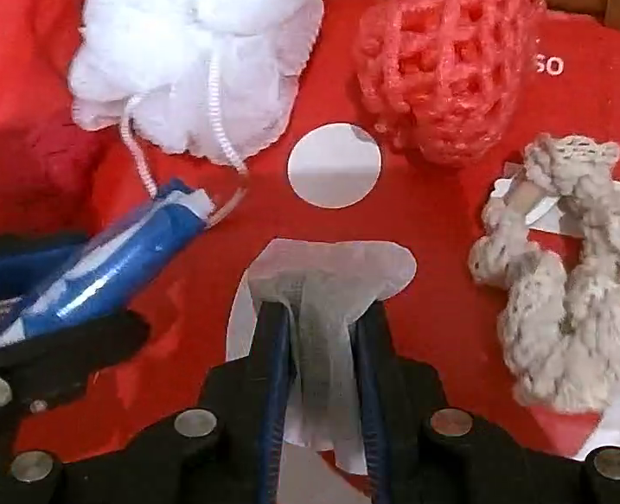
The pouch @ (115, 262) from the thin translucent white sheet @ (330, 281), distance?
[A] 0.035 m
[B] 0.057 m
B

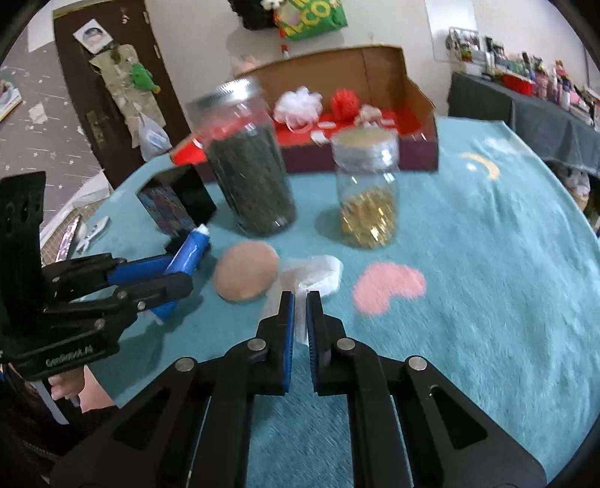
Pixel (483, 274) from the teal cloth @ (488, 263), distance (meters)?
0.012 m

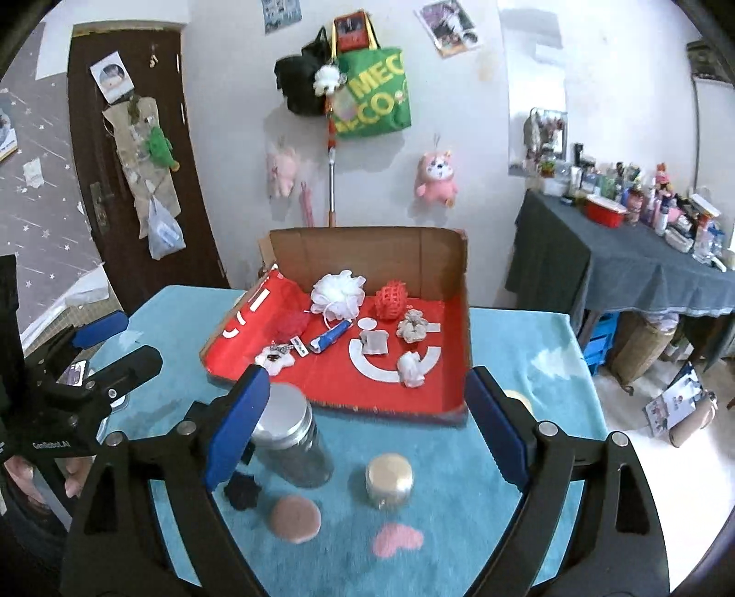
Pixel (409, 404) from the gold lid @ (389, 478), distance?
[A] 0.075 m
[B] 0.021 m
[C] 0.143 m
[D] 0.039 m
C

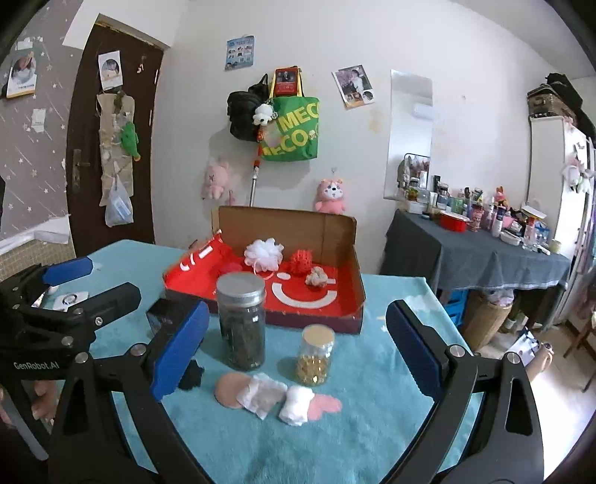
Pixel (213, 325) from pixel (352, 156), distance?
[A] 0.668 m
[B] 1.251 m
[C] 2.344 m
B

